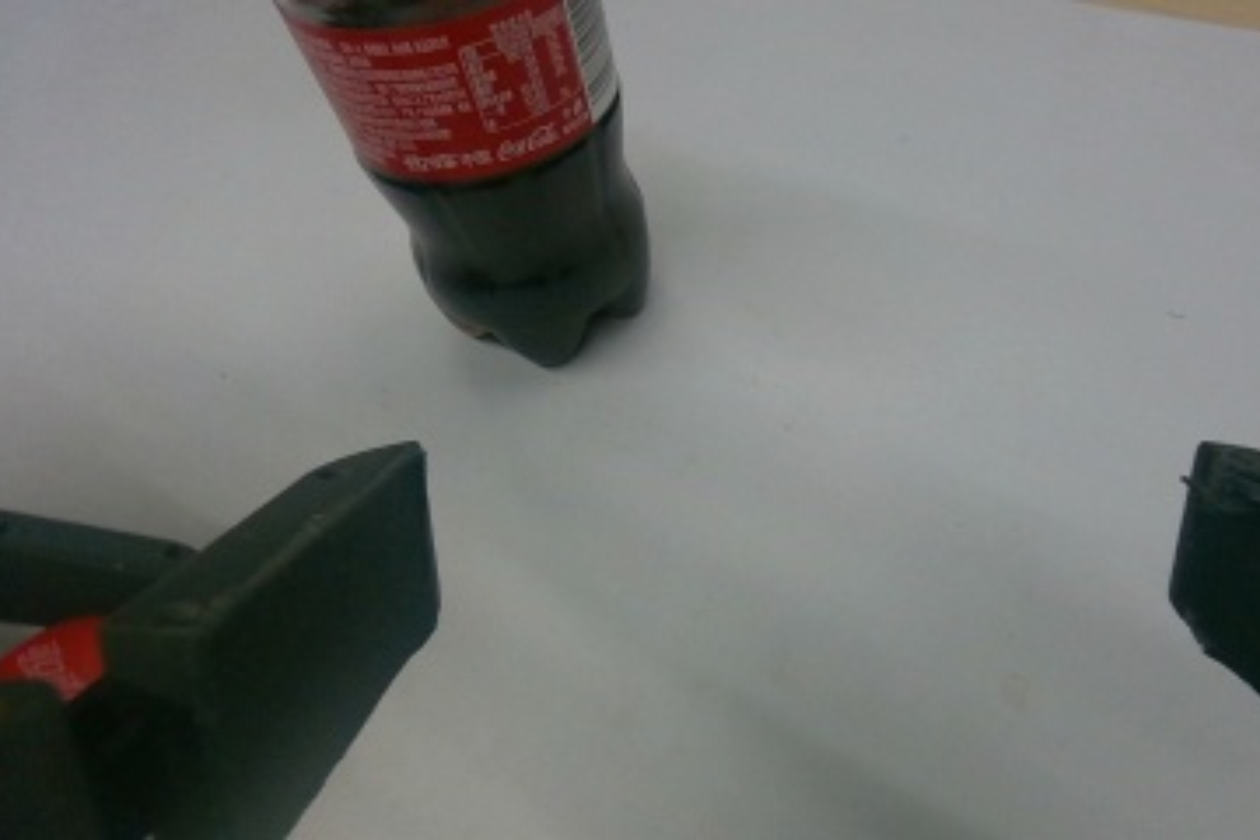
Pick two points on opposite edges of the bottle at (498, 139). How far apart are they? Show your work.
Real size ≈ 5.6 cm
Endpoints: (389, 198), (618, 76)
Size in the image = √((618 − 389)² + (198 − 76)²) = 259 px
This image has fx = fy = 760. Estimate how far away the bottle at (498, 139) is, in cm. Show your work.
Depth = focal length × real size ÷ size in the image = 760 × 5.6 ÷ 259 = 16.4 cm
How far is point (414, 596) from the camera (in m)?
0.085
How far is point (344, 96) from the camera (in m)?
0.145
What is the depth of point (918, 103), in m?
0.265
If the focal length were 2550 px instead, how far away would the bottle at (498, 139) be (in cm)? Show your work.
Depth = focal length × real size ÷ size in the image = 2550 × 5.6 ÷ 259 = 55.1 cm
